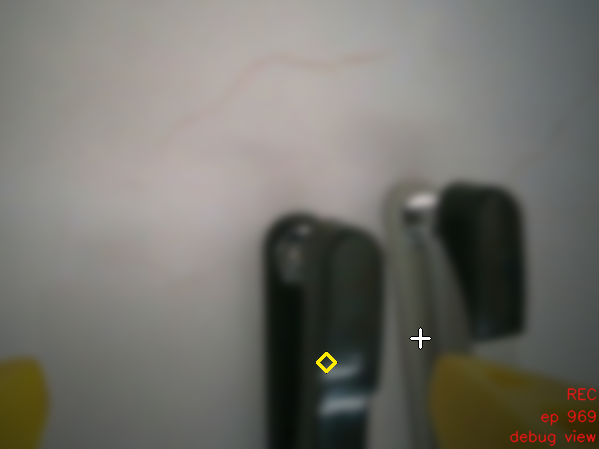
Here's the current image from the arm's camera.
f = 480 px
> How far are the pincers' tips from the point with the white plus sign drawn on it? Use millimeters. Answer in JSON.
{"estimate_mm": 174}
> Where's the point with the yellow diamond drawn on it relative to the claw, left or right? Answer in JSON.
{"estimate": "right"}
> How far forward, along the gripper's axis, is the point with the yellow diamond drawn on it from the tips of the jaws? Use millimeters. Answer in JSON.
{"estimate_mm": 63}
